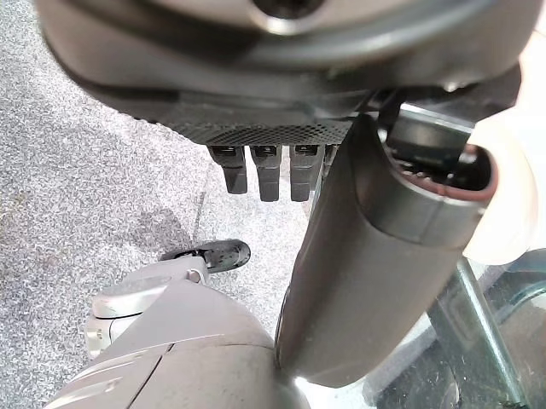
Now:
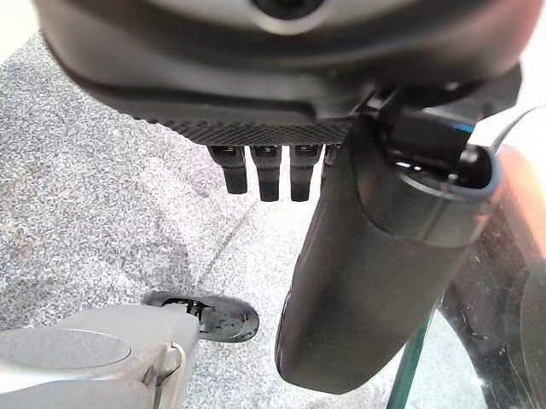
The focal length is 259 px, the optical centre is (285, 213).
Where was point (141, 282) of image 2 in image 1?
[150, 252]
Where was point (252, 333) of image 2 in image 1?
[247, 257]
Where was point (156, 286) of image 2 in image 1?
[163, 251]
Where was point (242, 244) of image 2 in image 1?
[215, 197]
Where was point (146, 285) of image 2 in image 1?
[155, 253]
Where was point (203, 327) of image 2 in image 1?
[209, 264]
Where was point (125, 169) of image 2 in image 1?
[90, 169]
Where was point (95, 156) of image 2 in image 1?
[59, 168]
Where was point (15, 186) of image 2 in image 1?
[11, 216]
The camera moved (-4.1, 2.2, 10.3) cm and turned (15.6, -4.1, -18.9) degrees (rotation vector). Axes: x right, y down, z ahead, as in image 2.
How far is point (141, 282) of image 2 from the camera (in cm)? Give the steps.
Same point in image 1: (150, 252)
Lens distortion: small
Without the rotation = (150, 252) rotated by (-15.6, 4.1, 18.9) degrees = (149, 279)
Parallax in x = 149 - 141 = 8 px, too small to triangulate
Depth ≈ 41.3 cm
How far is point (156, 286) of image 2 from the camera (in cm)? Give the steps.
Same point in image 1: (163, 251)
Lens distortion: small
Without the rotation = (163, 251) rotated by (-15.6, 4.1, 18.9) degrees = (161, 283)
Parallax in x = 161 - 156 = 5 px, too small to triangulate
Depth ≈ 41.8 cm
